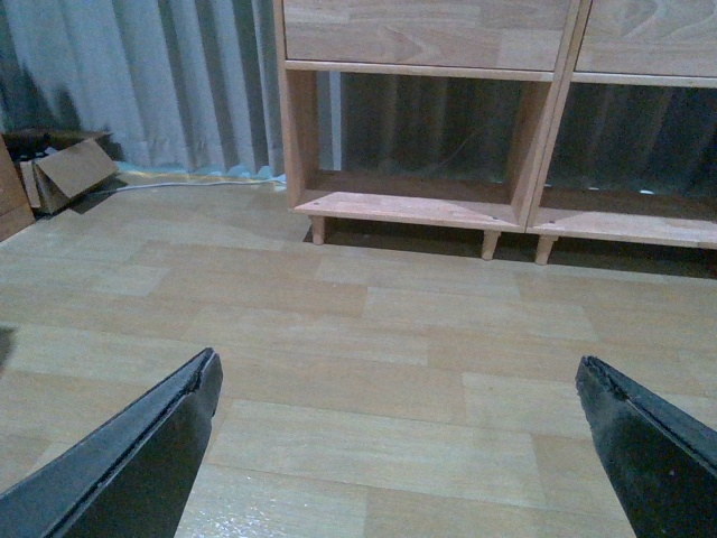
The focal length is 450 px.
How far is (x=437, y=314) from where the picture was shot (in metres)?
0.977

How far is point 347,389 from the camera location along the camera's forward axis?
810mm

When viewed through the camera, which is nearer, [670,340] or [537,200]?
[670,340]

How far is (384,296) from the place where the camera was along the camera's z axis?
1.025 meters

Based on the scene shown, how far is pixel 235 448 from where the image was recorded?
0.700 m

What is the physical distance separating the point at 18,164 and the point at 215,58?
0.628m

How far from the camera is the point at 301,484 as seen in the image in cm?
65.4

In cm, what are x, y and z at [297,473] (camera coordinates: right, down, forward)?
(-9.1, 29.8, 67.0)

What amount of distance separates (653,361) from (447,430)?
0.454 meters

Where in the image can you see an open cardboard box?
[66, 168]

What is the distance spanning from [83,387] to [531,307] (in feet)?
3.002

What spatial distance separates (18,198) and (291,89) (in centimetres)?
85.1

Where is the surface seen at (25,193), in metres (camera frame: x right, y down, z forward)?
(-0.949, -0.234, 1.262)

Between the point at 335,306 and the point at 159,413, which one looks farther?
the point at 335,306

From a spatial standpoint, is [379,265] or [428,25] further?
[379,265]

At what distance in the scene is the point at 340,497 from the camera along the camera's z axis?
63.8 cm

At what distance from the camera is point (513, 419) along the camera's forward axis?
2.491 feet

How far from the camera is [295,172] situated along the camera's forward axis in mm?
1162
